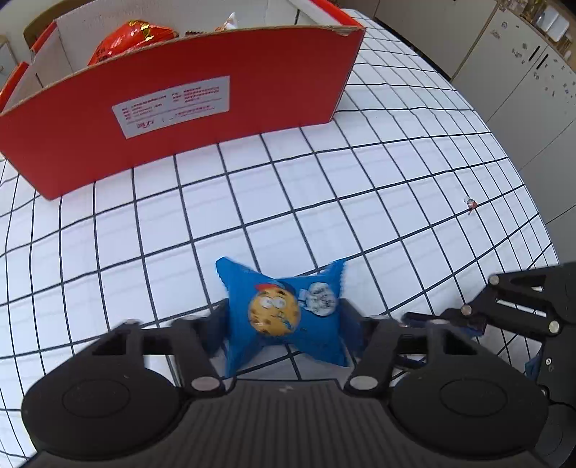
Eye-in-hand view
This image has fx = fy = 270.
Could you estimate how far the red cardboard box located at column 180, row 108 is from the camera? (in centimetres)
It's 15.6 centimetres away.

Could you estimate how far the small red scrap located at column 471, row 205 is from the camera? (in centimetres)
It's 22.0 centimetres away.

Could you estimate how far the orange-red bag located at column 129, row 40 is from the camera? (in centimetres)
It's 17.8 centimetres away.

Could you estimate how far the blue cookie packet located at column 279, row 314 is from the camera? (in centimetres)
It's 12.3 centimetres away.

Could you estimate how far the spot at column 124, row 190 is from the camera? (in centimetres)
It's 18.2 centimetres away.

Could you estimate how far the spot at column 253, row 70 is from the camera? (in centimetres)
It's 14.8 centimetres away.

